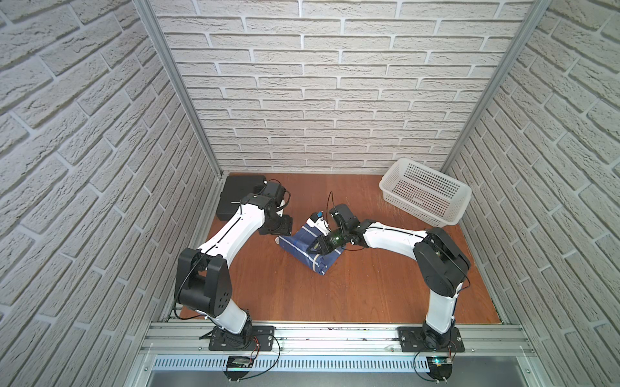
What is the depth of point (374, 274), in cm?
89.8
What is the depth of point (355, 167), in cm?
124.9
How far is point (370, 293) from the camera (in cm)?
85.6
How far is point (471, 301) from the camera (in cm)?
83.8
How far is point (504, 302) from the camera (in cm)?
85.5
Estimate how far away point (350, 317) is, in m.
0.81
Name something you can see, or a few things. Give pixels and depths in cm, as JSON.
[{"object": "white perforated plastic basket", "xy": [436, 199], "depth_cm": 112.0}]
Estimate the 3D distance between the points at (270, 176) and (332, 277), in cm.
61.0
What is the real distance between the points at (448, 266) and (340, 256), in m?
0.48
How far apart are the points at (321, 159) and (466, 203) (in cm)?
68.4
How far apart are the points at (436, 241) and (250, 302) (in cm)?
64.6
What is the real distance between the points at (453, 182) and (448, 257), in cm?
65.8
